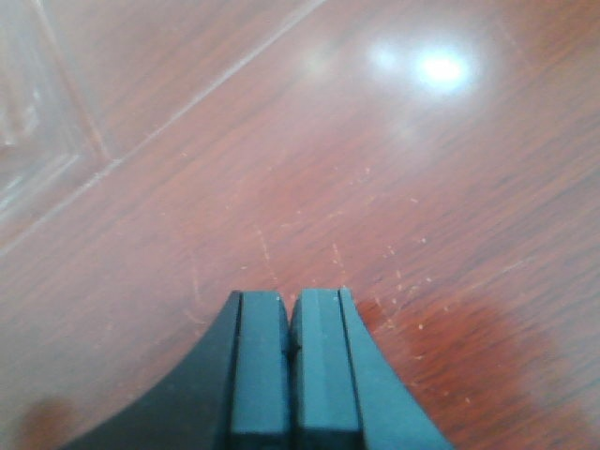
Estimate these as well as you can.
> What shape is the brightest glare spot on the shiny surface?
Roughly round
> Which is the closer of the two, the point at column 100, row 340 or the point at column 557, row 191?
It's the point at column 557, row 191.
> Where along the depth axis is the spot at pixel column 356, row 159, counting from the camera, in mm?
Close to 169 millimeters.
> How far off is the point at column 512, row 204 from whoever took this picture, in mm?
It's roughly 149 millimeters from the lens.
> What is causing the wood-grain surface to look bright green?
The wood-grain surface is reddish brown, not green.
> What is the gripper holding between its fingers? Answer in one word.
Nothing
